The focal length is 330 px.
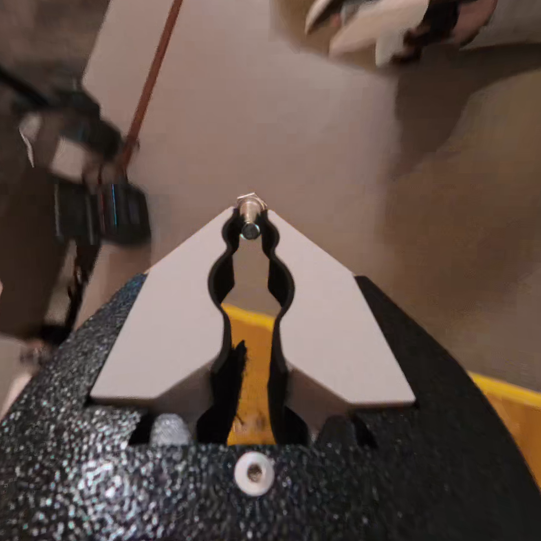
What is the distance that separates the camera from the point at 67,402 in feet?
0.204

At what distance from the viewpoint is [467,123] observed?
30.5cm

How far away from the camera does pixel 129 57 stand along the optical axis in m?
0.493

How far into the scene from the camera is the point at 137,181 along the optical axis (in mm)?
443

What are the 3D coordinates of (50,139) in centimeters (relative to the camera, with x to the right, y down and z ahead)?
(-111.2, -66.2, 152.2)

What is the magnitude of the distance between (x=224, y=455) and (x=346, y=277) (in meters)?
0.059

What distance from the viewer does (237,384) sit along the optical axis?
34.0 cm

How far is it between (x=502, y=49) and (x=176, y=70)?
39.3 centimetres

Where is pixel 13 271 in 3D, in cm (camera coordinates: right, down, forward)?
(-38.3, 0.0, 46.0)

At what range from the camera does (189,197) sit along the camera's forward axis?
407mm

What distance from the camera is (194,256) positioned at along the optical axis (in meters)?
0.102

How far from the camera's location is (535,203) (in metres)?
0.278

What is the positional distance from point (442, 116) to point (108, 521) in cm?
37.2

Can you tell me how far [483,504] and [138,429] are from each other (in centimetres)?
5.7

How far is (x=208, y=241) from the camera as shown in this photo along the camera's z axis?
108mm

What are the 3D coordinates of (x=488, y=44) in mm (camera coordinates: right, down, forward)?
(195, -206, 295)
